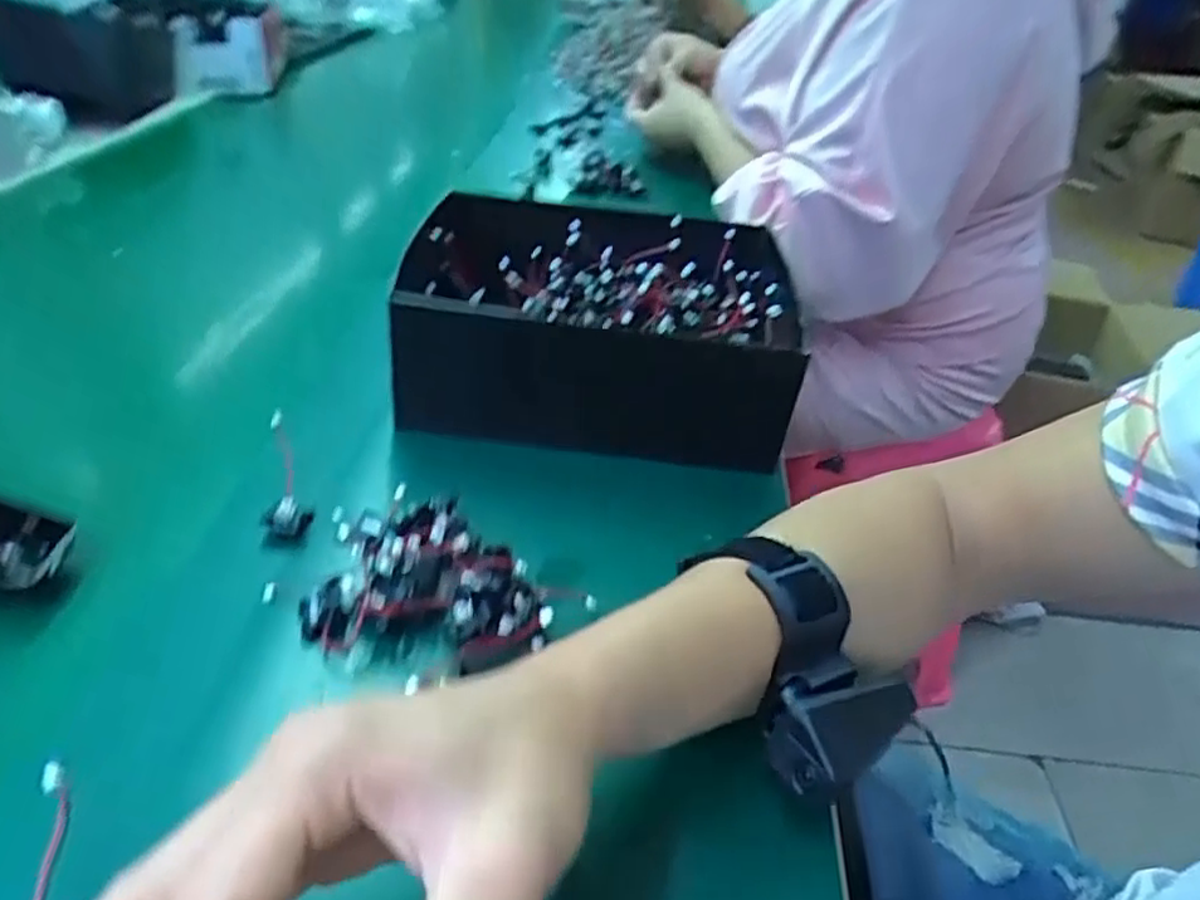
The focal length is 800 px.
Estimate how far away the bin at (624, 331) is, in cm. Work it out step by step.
Edges: (389, 305), (807, 357)
Actual size ≈ 27.2 cm
Size in pixels = √((807 - 389)² + (357 - 305)²) = 421 px
Depth = focal length · actual size / size in pixels = 800 · 27.2 / 421 = 51.7 cm
